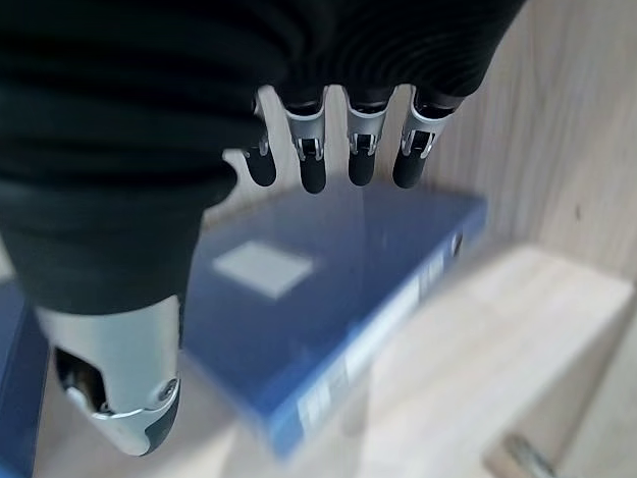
Between the spot at pixel (464, 255) and the spot at pixel (482, 262), what's the distance? Answer in cm.
Answer: 1.8 centimetres
I'd like the distance from the camera to the spot at pixel (198, 226). Answer in cm.
Answer: 6.1 centimetres
I want to know how far the spot at pixel (464, 255) is from the camera. Answer in cm.
Answer: 34.6 centimetres
How far would I have to move to get from the spot at pixel (599, 105) to the spot at pixel (558, 84) in a straight line? Answer in cm.
Answer: 3.6 centimetres
Which object lies further away from the lens, the spot at pixel (59, 269) or the spot at pixel (599, 105)?
Answer: the spot at pixel (599, 105)
What's the as-the-crow-flies distance from the spot at pixel (73, 62) to the spot at pixel (59, 269)? Answer in cm.
Answer: 3.0 centimetres
